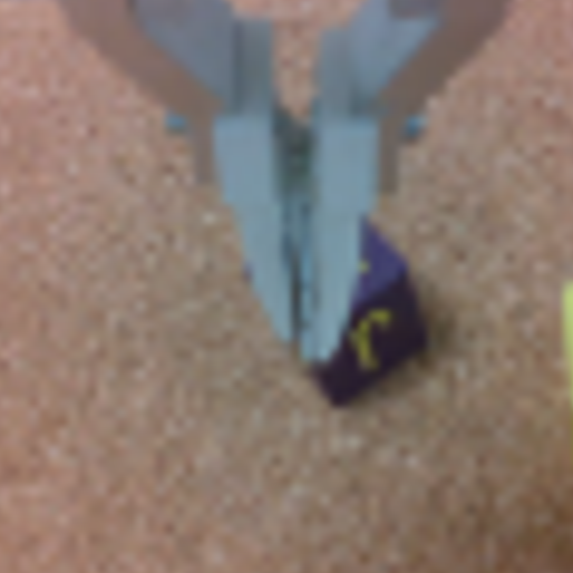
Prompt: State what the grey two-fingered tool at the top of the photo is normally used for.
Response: Gripping and picking up objects

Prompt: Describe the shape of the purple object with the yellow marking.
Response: It is shaped like a cube.

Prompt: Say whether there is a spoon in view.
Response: No, there is no spoon in view.

Prompt: Let me know the depth of the purple block at x=364, y=315. Measure in mm.
Response: 264 mm

